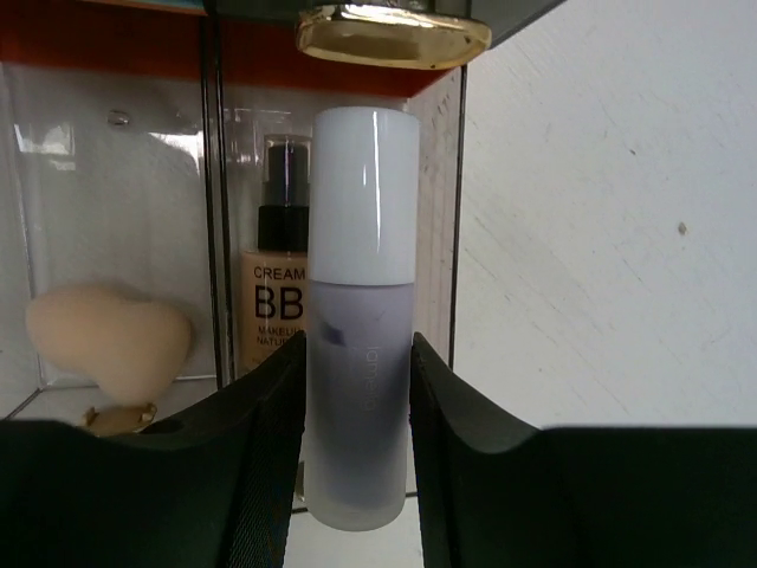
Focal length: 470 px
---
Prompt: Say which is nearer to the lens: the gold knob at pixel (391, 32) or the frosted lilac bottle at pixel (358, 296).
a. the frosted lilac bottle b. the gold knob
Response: b. the gold knob

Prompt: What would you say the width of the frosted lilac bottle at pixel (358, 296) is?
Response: 3 centimeters

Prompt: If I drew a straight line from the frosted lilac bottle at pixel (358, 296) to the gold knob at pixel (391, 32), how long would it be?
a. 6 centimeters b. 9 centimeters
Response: a. 6 centimeters

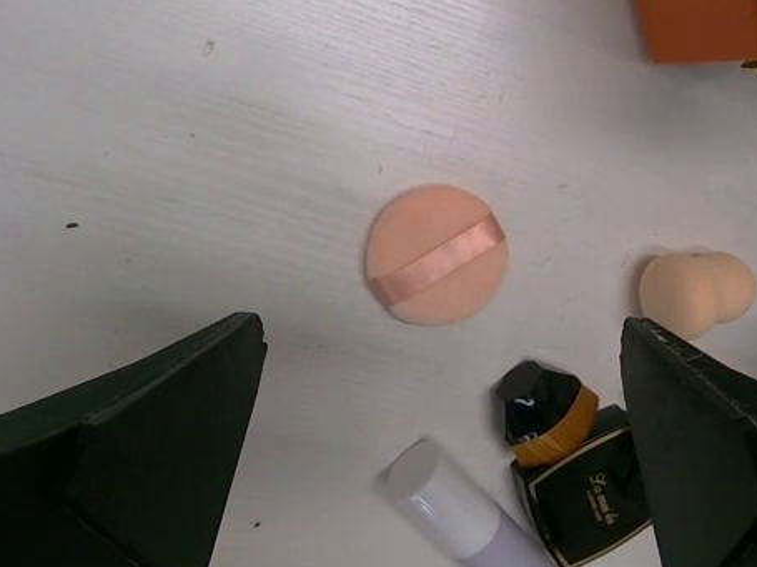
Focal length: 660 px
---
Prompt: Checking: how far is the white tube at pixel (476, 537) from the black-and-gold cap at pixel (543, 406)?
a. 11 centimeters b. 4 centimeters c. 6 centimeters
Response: c. 6 centimeters

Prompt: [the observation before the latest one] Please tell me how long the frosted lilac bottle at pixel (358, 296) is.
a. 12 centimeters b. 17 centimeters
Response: a. 12 centimeters

